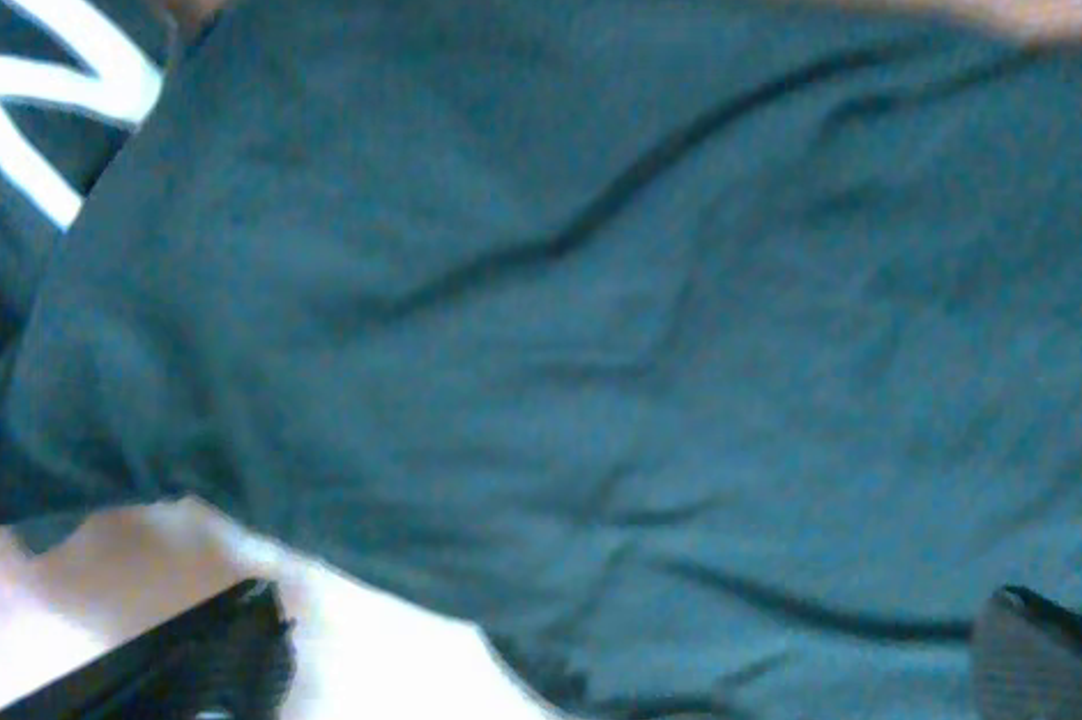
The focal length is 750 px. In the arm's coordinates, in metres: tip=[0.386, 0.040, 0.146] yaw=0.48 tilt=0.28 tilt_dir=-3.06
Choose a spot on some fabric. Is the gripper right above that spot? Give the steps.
Fabric: pixel (721, 323)
Spot straight below the gripper: (759, 309)
Gap right in the picture ≈ -0.012 m
Gap up in the picture ≈ -0.005 m
Picture right, in the arm's axes = (cos(yaw), sin(yaw)) = (cos(0.48), sin(0.48)) = (0.887, 0.462)
Picture up, in the arm's axes = (-sin(yaw), cos(yaw)) = (-0.462, 0.887)
Move = gap right × picture right + gap up × picture up = -0.012 × (0.887, 0.462) + (-0.005) × (-0.462, 0.887) = (-0.008, -0.010) m
Target = tip + move = (0.386, 0.040) + (-0.008, -0.010) = (0.378, 0.030) m
Distance to move = √((-0.008)² + (-0.010)²) = 0.013 m
Lined up (within 0.02 m)? 0.013 < 0.02, so yes
